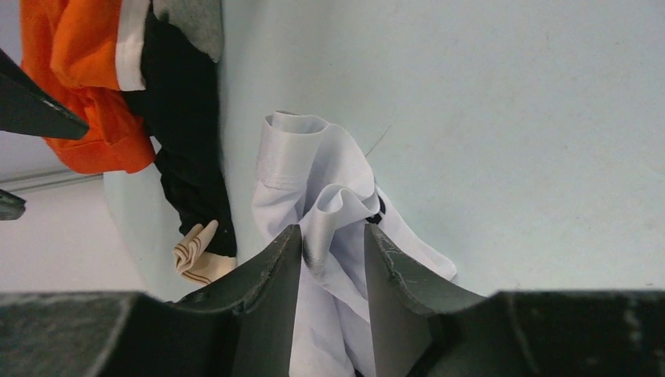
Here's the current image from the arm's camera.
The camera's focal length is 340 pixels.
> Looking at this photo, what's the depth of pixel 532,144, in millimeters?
130 mm
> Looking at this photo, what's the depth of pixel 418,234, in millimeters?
177 mm
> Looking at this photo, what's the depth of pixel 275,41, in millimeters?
219 mm
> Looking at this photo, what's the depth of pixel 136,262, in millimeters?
645 mm
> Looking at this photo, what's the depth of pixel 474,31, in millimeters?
134 mm
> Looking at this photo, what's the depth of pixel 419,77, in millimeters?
155 mm
